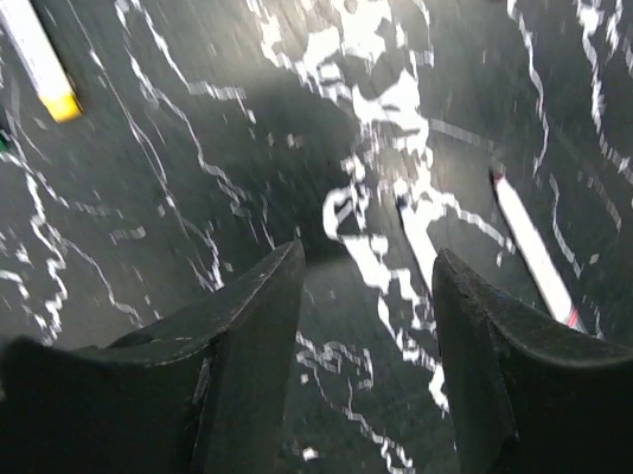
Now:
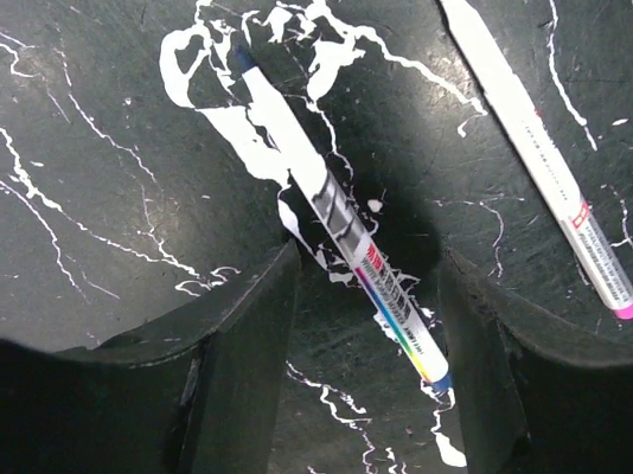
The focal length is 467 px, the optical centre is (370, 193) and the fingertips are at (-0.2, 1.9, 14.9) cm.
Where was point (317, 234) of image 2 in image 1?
[400, 323]
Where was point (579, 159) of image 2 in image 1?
[569, 281]
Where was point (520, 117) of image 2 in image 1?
[537, 256]
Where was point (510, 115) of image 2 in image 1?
[530, 253]
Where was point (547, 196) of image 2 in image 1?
[550, 304]
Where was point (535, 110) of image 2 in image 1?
[545, 251]
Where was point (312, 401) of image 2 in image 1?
[375, 454]
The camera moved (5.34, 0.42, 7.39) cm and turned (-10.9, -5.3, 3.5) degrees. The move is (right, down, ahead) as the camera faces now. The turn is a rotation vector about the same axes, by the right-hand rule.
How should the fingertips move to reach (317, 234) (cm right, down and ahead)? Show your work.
Match in image 1: (400, 323)
Lens distortion: small
Corrected for the turn = (400, 323) rotated by (10.9, 5.3, -3.5) degrees = (447, 229)
Shift in x = 447 - 317 = 130 px
Pixels from centre = 447 - 370 = 77 px
Depth = (focal length · move right - pixels from centre · move ahead) / shift = (467 · 5.34 - 77 · 7.39) / 130 = (2493.78 - 569.03) / 130 = 1924.75 / 130 = 14.8 cm
Right of the camera = (x - centre x) · depth / focal length = (317 - 370) · 14.8 / 467 = -1.7 cm
Down from the camera = (y - centre y) · depth / focal length = (234 - 193) · 14.8 / 467 = 1.3 cm
Offset = (right, down, depth) - fingertips = (-1.7, 1.3, 14.8) - (-0.2, 1.9, 14.9) = (-1.5, -0.6, -0.1) cm
Between the fingers? yes
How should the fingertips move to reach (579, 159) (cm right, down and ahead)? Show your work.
Match in image 1: (569, 281)
Lens distortion: small
Corrected for the turn = (569, 281) rotated by (10.9, 5.3, -3.5) degrees = (621, 179)
Shift in x = 621 - 579 = 42 px
Pixels from centre = 621 - 370 = 251 px
Depth = (focal length · move right - pixels from centre · move ahead) / shift = (467 · 5.34 - 251 · 7.39) / 42 = (2493.78 - 1854.89) / 42 = 638.89 / 42 = 15.2 cm
Right of the camera = (x - centre x) · depth / focal length = (579 - 370) · 15.2 / 467 = 6.8 cm
Down from the camera = (y - centre y) · depth / focal length = (159 - 193) · 15.2 / 467 = -1.1 cm
Offset = (right, down, depth) - fingertips = (6.8, -1.1, 15.2) - (-0.2, 1.9, 14.9) = (7.0, -3.0, 0.3) cm
Between the fingers? no
